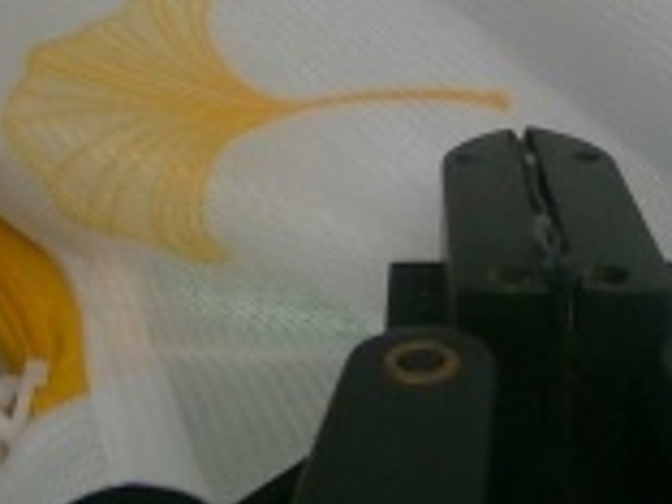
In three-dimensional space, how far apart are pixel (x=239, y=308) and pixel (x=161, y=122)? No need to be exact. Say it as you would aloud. three centimetres
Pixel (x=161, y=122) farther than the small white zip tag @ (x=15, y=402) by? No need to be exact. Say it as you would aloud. two centimetres
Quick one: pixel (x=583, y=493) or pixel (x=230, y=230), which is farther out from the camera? pixel (x=230, y=230)
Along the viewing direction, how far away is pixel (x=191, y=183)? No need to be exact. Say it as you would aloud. twelve centimetres
